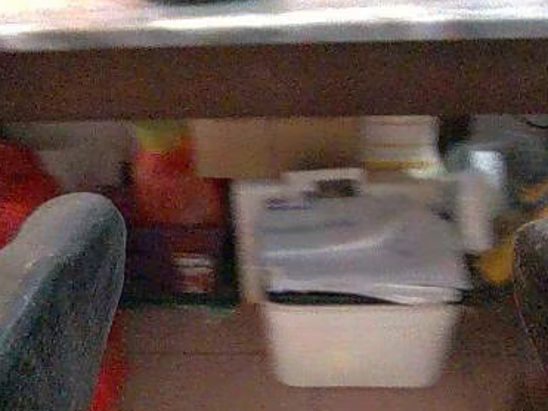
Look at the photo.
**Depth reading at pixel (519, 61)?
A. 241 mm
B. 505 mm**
B. 505 mm

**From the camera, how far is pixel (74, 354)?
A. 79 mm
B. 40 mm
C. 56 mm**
A. 79 mm

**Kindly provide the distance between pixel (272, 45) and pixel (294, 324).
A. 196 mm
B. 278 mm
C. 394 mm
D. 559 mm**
D. 559 mm

